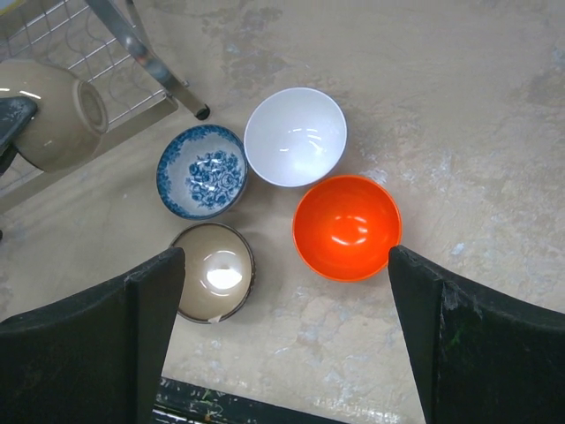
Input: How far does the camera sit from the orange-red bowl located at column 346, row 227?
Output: about 39.9 cm
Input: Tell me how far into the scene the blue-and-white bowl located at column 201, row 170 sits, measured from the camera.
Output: about 46.2 cm
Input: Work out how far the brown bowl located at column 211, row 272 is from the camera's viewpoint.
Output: about 43.8 cm
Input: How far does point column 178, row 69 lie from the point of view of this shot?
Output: about 52.0 cm
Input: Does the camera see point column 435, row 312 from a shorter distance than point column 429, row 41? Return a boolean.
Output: true
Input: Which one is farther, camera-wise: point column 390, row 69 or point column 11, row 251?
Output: point column 11, row 251
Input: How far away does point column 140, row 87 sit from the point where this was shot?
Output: about 53.0 cm
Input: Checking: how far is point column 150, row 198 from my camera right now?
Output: about 48.8 cm
